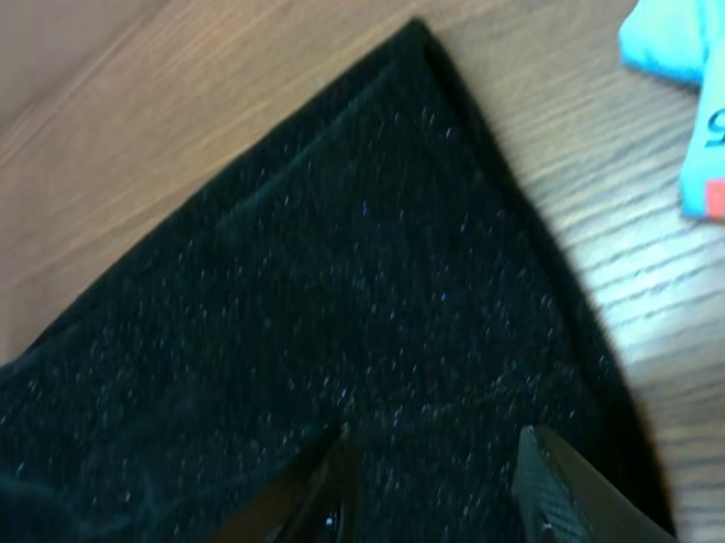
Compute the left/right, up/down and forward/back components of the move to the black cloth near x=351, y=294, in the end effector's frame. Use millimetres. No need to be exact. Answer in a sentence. Move 46mm to the left, 51mm down and 163mm forward.
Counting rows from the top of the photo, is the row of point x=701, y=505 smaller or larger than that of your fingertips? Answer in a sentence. The row number is larger for point x=701, y=505.
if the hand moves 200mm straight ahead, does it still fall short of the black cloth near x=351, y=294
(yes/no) No
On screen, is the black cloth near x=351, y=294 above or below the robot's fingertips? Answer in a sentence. The black cloth near x=351, y=294 appears above the robot's fingertips in the picture.
